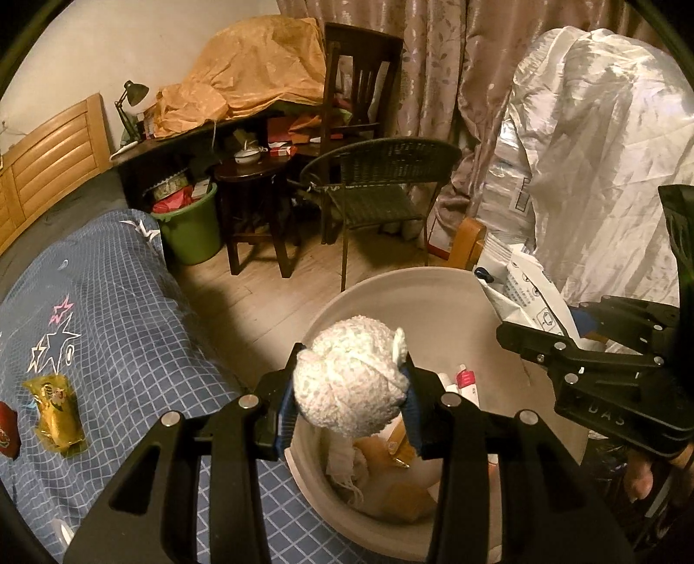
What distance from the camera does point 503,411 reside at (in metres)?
0.26

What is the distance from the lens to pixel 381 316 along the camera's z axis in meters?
0.25

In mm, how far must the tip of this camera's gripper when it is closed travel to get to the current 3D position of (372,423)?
49

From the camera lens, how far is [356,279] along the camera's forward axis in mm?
1042

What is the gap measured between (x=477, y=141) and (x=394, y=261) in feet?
2.01

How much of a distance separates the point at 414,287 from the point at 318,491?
188 millimetres

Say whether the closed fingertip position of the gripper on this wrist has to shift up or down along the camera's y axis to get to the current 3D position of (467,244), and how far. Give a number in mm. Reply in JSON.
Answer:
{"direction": "up", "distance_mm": 92}

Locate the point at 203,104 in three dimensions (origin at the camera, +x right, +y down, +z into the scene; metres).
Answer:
(-0.666, -0.826, 0.862)

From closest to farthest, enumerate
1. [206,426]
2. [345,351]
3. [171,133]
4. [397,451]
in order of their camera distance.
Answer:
[206,426]
[345,351]
[397,451]
[171,133]

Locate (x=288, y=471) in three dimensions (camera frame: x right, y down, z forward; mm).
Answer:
(-41, 123, 143)

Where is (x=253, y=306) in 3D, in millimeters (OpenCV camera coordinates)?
(-349, 73, 923)

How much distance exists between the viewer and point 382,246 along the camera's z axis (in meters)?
1.20

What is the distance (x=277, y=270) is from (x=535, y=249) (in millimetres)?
916

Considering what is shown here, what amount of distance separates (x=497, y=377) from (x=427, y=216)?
92.5 cm

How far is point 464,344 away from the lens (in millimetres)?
275

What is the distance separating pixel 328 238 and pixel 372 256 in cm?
22.9

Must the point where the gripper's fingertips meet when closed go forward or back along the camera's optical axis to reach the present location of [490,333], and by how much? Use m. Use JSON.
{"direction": "forward", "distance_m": 0.122}

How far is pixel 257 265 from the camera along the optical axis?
1.08 meters

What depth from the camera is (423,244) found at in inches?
46.03

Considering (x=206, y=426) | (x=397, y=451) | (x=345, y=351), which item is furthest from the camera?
(x=397, y=451)

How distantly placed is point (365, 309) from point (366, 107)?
1.03 meters

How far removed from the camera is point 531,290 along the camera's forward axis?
0.442 feet

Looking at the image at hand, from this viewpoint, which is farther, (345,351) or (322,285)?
(322,285)

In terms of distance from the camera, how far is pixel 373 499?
24.4 centimetres

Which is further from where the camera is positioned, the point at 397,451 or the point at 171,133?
the point at 171,133

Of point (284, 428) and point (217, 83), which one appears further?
point (217, 83)

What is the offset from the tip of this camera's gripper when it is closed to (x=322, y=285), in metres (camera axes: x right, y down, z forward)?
(-0.105, -0.041, 0.888)
